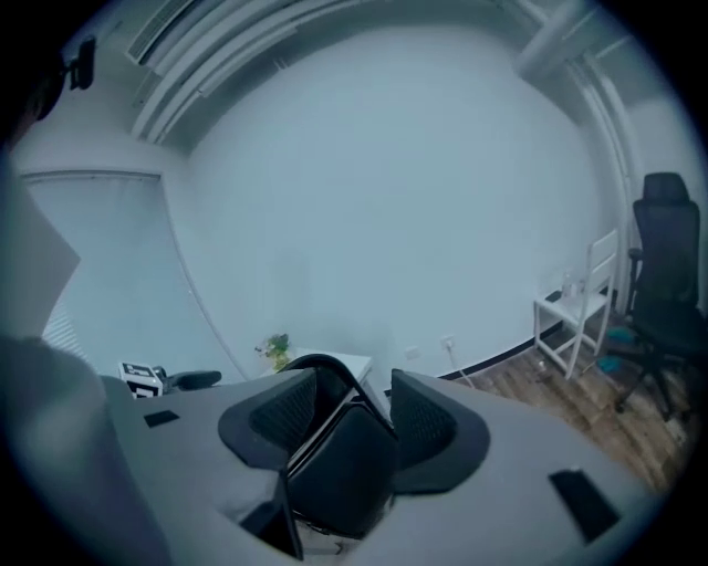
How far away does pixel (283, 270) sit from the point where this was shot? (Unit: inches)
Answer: About 41.1 inches
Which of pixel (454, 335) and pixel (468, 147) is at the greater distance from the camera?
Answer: Pixel (454, 335)
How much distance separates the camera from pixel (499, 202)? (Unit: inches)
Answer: About 28.3 inches
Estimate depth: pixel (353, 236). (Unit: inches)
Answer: About 36.1 inches
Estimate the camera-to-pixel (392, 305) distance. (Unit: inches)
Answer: About 39.5 inches
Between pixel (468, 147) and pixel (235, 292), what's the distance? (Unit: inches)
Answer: About 67.5 inches
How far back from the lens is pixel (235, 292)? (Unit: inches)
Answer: About 39.8 inches
